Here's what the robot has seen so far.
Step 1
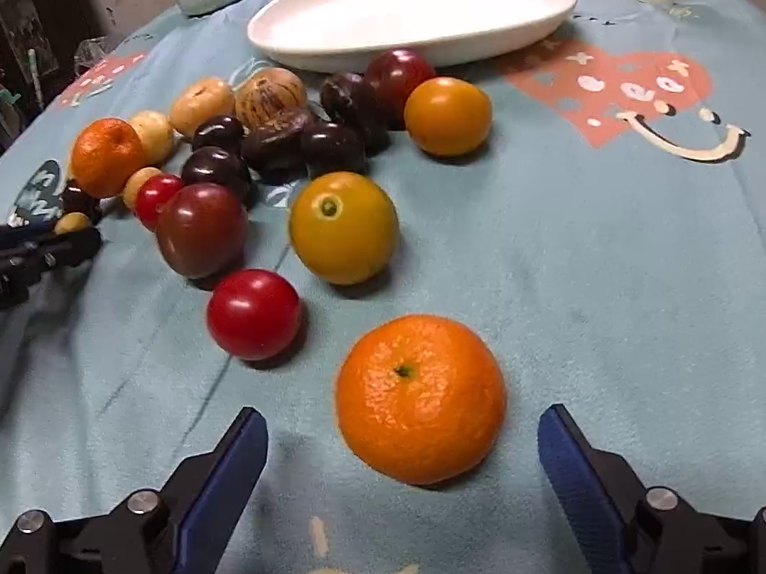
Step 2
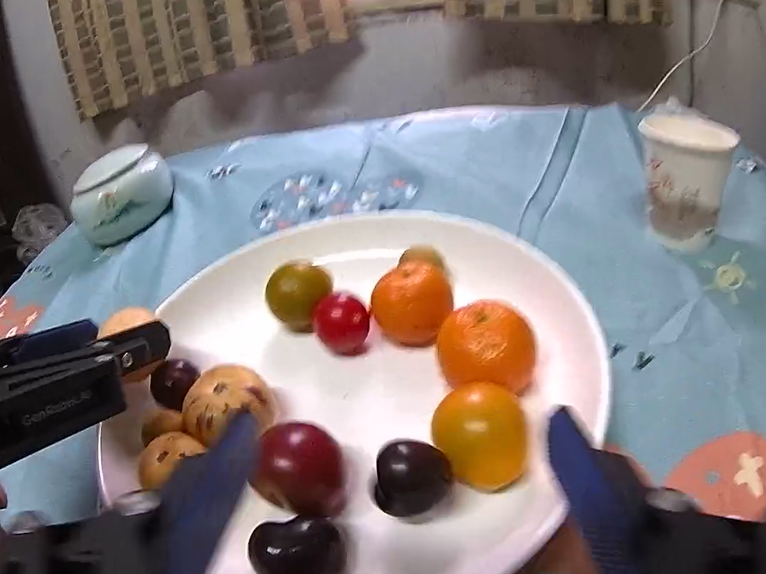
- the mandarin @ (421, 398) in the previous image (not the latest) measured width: 1.7 in
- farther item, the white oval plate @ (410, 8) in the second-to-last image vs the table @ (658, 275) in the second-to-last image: the white oval plate
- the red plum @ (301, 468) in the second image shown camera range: 5.9 in
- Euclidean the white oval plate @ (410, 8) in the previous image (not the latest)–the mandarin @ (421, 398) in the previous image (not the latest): 14.0 in
